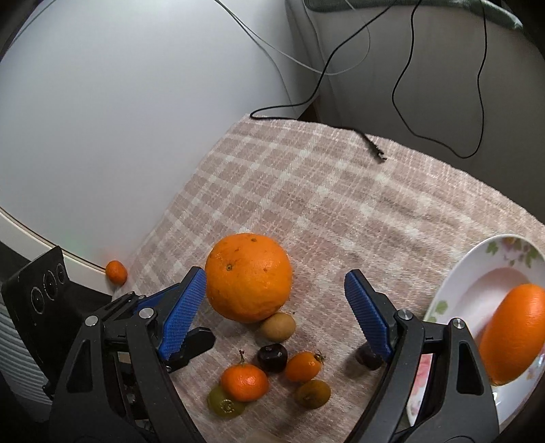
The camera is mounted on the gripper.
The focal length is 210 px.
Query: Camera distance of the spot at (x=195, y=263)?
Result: Approximately 22.0 centimeters.
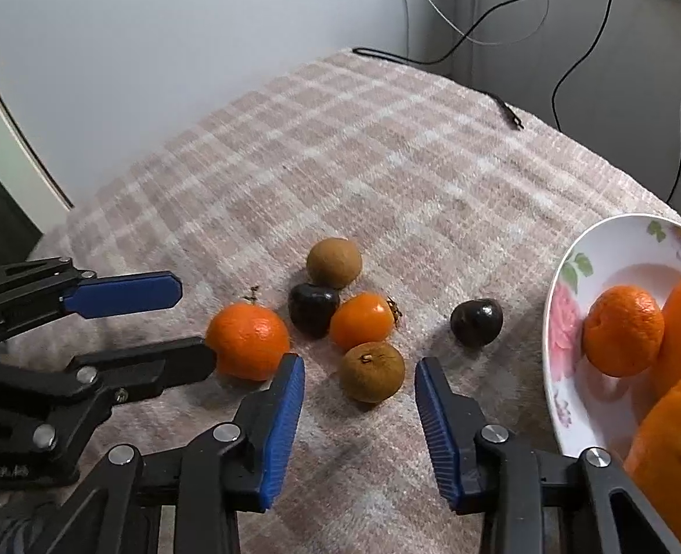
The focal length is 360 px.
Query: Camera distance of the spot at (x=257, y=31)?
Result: Approximately 30.8 centimeters.
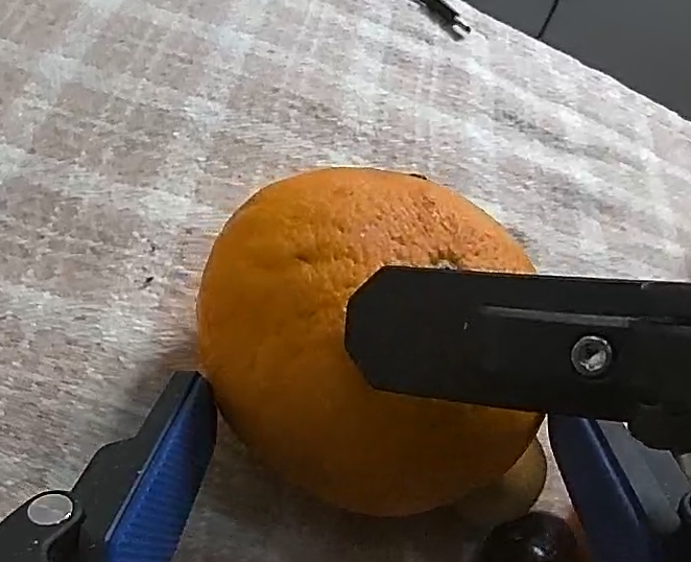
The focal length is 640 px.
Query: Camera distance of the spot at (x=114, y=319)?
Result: Approximately 14.3 centimeters.
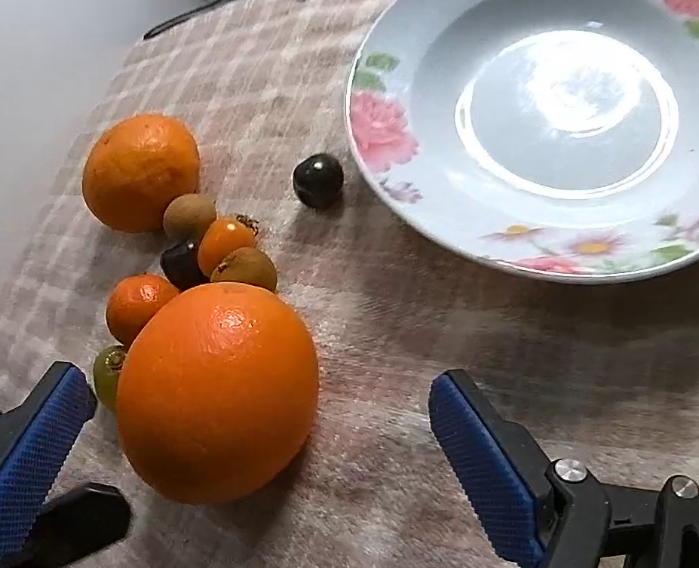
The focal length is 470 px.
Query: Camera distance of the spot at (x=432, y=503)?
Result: Approximately 13.4 centimeters.
